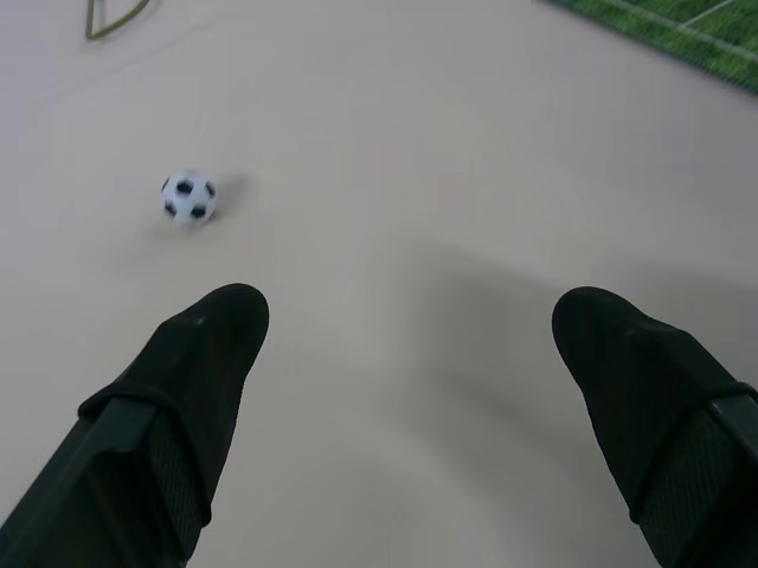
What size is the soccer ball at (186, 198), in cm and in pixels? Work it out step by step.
Physical size ≈ 2.4 cm
Edge pixels: (164, 203), (216, 192)
Size in the image = √((216 − 164)² + (203 − 192)²) = 53 px
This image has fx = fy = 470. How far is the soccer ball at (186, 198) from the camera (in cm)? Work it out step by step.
Distance = focal length × physical size ÷ size in the image = 470 × 2.4 ÷ 53 = 21.3 cm
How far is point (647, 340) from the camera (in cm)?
7.3
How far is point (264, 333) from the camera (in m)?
0.103
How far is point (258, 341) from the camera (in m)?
0.101
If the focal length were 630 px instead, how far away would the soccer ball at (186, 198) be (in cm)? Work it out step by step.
Distance = focal length × physical size ÷ size in the image = 630 × 2.4 ÷ 53 = 28.5 cm
